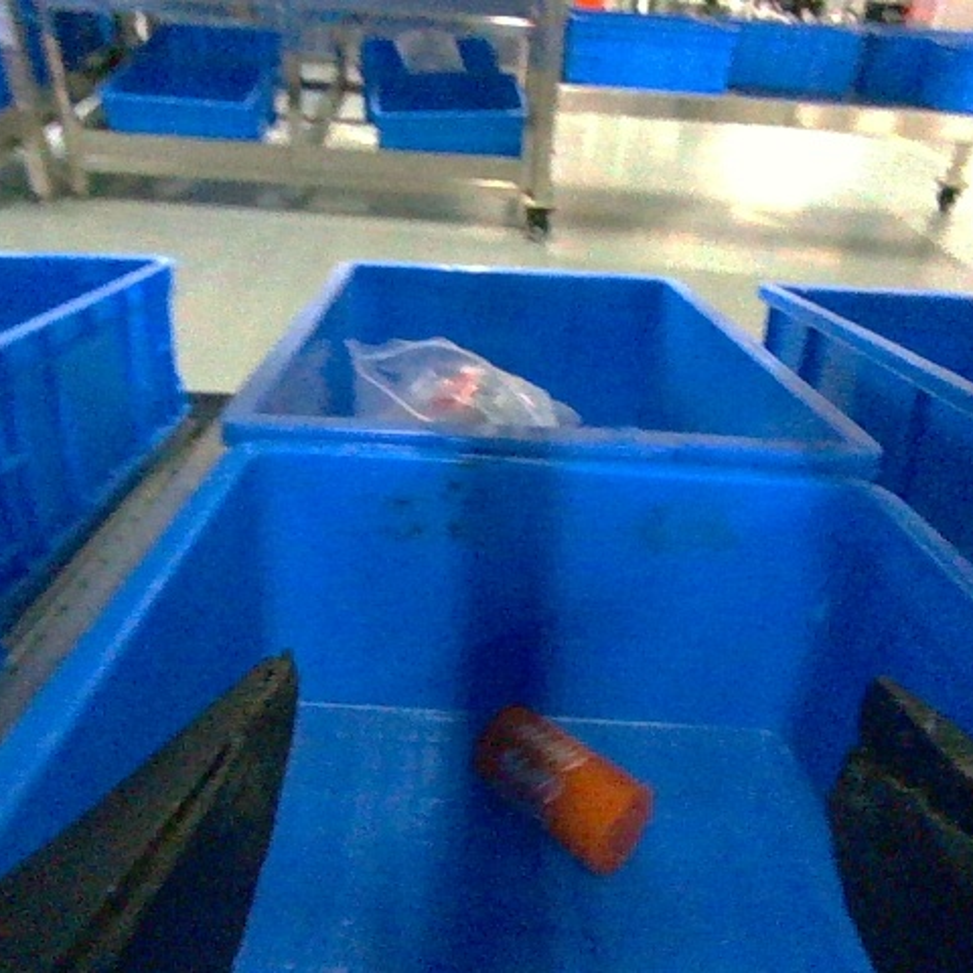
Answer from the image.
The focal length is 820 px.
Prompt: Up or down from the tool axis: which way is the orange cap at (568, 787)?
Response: The gripper should go down.

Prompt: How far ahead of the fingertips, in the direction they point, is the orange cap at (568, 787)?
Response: Roughly 18.7cm ahead of the tips.

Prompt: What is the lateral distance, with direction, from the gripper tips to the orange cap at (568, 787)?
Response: Approximately 3.5cm to the right.

